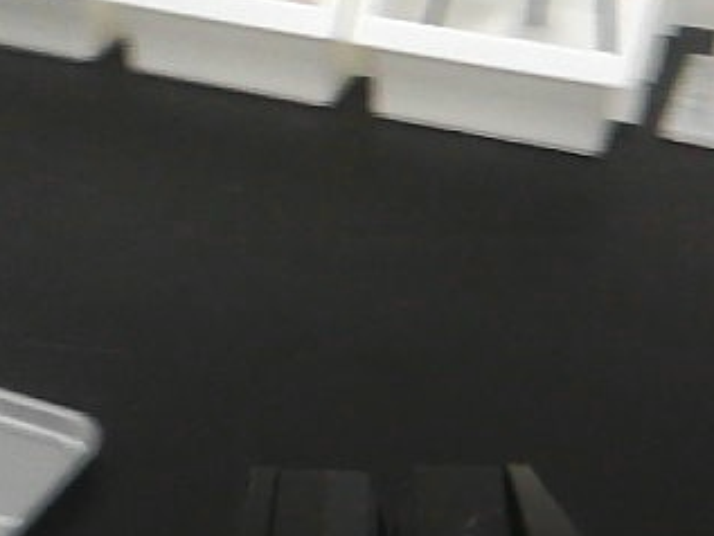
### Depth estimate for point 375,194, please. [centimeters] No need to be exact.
56

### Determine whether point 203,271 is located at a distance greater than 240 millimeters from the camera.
yes

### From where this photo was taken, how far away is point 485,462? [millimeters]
403

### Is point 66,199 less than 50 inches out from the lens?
yes

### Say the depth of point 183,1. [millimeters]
618

